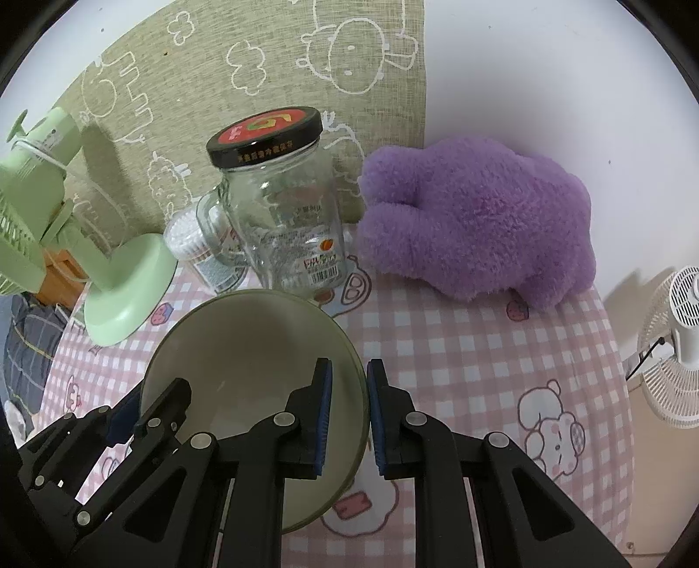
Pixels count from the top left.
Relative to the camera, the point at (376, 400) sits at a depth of 90 mm.
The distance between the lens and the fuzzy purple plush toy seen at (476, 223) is 165 mm.
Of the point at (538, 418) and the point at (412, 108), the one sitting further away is the point at (412, 108).
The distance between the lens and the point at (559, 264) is 160 mm.
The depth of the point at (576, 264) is 158 mm.
